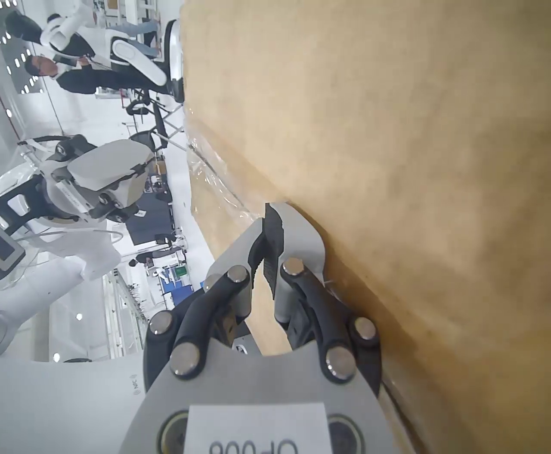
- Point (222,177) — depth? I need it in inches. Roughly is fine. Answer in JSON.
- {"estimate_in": 7}
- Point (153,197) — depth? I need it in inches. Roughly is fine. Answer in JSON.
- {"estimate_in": 178}
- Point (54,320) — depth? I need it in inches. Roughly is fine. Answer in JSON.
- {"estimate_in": 171}
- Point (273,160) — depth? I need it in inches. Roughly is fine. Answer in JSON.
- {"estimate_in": 4}
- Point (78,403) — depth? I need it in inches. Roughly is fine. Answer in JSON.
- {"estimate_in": 12}
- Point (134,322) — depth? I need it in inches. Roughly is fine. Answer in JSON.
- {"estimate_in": 212}
